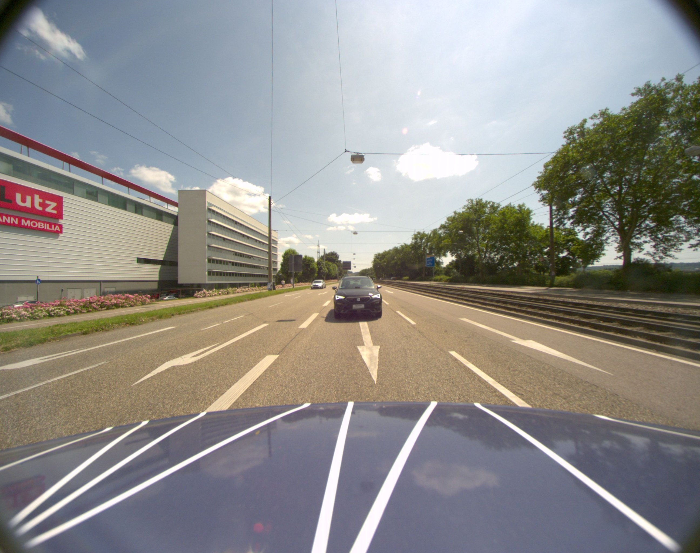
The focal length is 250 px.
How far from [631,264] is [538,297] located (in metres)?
14.8

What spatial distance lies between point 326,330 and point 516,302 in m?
11.9

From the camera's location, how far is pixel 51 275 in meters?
45.4

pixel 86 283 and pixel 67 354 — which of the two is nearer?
pixel 67 354

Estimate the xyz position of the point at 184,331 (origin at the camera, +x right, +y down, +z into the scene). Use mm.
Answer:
(-5833, 1816, 8616)

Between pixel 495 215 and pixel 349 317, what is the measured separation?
130 ft

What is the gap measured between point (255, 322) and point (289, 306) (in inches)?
205

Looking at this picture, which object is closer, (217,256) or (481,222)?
(481,222)

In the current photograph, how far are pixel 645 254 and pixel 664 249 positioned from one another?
1.28 meters

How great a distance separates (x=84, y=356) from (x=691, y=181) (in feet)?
120

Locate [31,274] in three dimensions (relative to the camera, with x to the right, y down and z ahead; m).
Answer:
(-55.49, -0.77, 42.60)

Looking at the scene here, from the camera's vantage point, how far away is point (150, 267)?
66.8 meters

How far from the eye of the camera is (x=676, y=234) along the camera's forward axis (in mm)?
22583

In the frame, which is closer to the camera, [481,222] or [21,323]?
[21,323]

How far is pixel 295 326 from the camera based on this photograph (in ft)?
28.8

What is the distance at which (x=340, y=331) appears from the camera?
7.71 metres

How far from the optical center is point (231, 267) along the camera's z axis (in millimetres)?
77426

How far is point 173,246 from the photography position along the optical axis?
75479mm

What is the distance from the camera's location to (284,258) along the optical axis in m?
53.0

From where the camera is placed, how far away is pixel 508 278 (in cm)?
3901

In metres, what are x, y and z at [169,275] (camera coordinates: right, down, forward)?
(-54.55, -1.09, 73.84)

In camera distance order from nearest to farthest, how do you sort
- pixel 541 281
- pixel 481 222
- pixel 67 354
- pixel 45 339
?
pixel 67 354
pixel 45 339
pixel 541 281
pixel 481 222

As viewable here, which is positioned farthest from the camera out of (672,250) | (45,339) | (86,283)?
(86,283)
